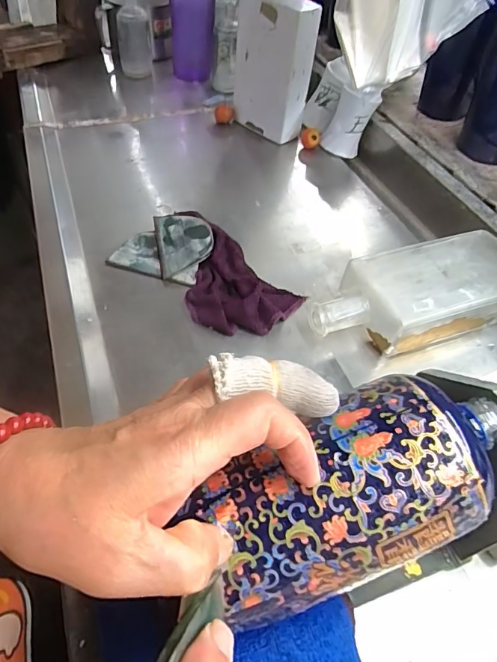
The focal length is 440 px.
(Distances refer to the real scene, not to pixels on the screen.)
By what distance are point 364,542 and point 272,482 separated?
0.151ft

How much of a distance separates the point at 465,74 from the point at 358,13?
0.32 metres

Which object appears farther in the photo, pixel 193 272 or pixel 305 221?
pixel 305 221

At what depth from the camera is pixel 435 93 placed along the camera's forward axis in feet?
2.22

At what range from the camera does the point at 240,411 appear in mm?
184

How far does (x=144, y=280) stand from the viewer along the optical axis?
45.1 cm

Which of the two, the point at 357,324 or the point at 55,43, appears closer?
the point at 357,324

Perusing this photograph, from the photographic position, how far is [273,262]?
1.633 feet

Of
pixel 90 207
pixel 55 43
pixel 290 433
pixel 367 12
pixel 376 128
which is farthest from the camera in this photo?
pixel 55 43

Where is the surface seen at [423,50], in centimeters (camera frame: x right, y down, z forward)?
(19.7, -31.8, 49.7)

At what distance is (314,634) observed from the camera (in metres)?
0.24

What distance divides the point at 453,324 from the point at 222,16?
58.5 centimetres

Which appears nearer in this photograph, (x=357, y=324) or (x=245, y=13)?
(x=357, y=324)

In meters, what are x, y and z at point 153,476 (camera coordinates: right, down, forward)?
(-0.036, 0.054, 0.167)

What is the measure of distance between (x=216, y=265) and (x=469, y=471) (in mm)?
307

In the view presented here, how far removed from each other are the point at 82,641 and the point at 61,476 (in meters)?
0.15

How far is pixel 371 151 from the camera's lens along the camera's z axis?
24.94 inches

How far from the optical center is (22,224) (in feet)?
4.38

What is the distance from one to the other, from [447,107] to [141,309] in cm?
56.8

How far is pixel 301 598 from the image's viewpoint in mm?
208

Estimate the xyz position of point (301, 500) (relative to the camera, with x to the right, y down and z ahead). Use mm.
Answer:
(23, 75, 204)

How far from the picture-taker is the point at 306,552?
0.659 ft

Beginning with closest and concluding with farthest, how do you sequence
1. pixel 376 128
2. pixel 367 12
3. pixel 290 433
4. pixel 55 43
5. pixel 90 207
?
1. pixel 290 433
2. pixel 367 12
3. pixel 90 207
4. pixel 376 128
5. pixel 55 43
